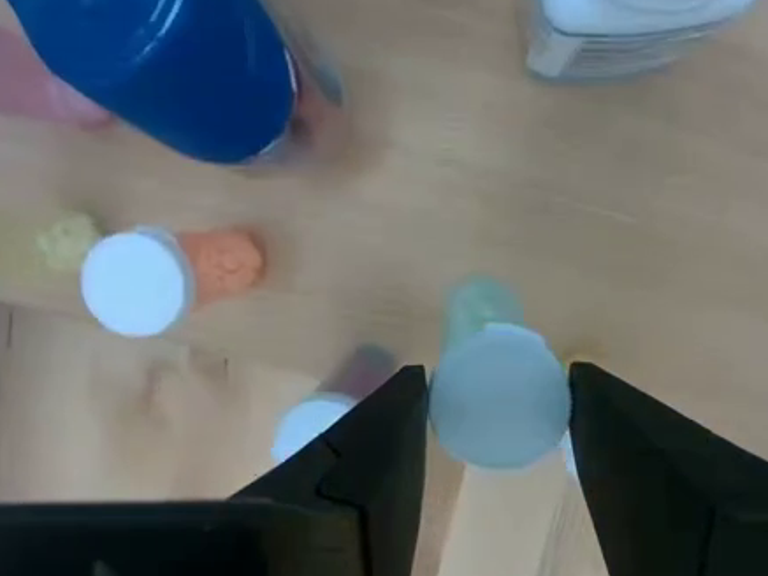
### Which way in the image should the orange vial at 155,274 be dragged so it ends up nearer the white bottle at 617,20, left or right?
right

### Facing the camera, which way do I nudge the white bottle at 617,20 so it gets nearer the orange vial, my right or left?
right

### If the camera swivels sideways, in which direction, left or right, is the big blue bottle at 164,41 lost before it is ever centred?
right

### If the image is covered over from the top downward, is the big blue bottle at 164,41 hidden before the orange vial?
yes

